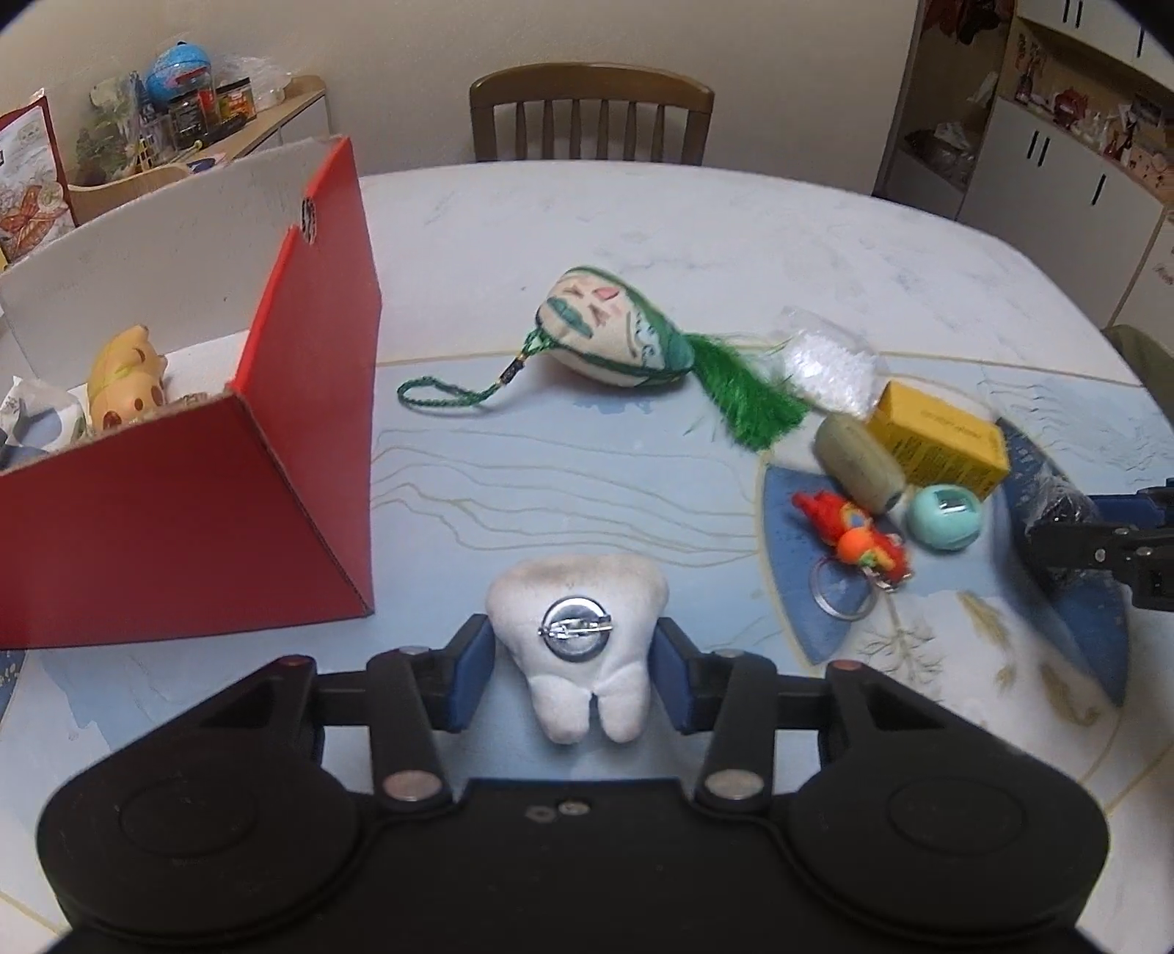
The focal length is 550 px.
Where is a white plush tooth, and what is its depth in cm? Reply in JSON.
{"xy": [580, 639], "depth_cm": 14.1}
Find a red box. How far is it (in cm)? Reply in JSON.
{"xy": [221, 507], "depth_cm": 11.8}
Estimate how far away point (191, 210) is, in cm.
21.1
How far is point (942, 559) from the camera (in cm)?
20.3
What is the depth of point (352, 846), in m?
0.046
